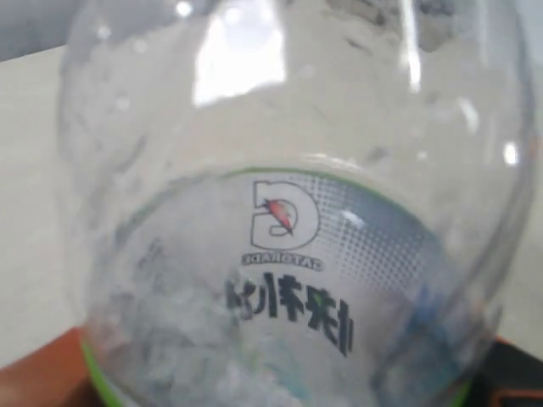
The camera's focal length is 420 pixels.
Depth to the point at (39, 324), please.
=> Approx. 28 cm
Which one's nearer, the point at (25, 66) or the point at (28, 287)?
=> The point at (28, 287)
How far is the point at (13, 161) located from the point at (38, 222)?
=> Approx. 8 cm
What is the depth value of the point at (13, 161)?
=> Approx. 38 cm
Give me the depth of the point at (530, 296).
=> Approx. 37 cm
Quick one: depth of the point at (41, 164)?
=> Approx. 38 cm
